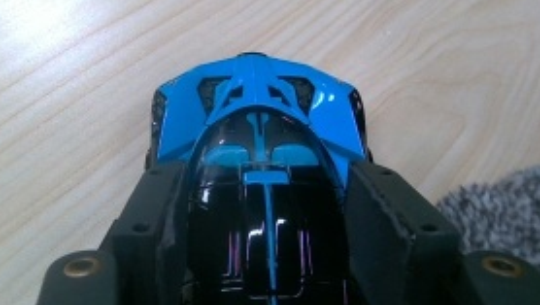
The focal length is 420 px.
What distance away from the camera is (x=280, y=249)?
0.09m

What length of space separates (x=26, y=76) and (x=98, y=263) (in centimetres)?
12.8

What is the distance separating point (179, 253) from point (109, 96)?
9.9 centimetres

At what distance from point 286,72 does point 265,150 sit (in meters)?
0.04

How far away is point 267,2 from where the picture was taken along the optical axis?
19.7 centimetres

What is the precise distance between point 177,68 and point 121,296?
12.5 centimetres

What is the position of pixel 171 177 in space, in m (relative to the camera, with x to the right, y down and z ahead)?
(-0.020, 0.005, 0.085)

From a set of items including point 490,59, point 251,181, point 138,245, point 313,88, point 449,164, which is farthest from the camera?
point 490,59

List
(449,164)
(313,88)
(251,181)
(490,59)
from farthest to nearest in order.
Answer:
(490,59) > (449,164) > (313,88) > (251,181)

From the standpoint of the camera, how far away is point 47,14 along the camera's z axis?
0.18 meters

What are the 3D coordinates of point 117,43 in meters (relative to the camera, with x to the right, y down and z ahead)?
(-0.065, -0.046, 0.174)

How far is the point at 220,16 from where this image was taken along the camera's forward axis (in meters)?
0.19

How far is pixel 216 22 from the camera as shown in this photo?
0.613 ft

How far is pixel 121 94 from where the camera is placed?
0.16 metres

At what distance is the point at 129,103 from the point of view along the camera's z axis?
0.517ft

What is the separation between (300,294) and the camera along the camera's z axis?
0.271 ft

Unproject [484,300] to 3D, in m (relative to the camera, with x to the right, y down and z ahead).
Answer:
(0.029, 0.020, 0.060)

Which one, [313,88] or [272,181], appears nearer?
[272,181]

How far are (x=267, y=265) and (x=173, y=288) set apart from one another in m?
0.02

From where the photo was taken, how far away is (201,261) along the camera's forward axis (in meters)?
0.09

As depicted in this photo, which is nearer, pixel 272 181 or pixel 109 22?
pixel 272 181

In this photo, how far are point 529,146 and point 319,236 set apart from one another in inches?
4.65
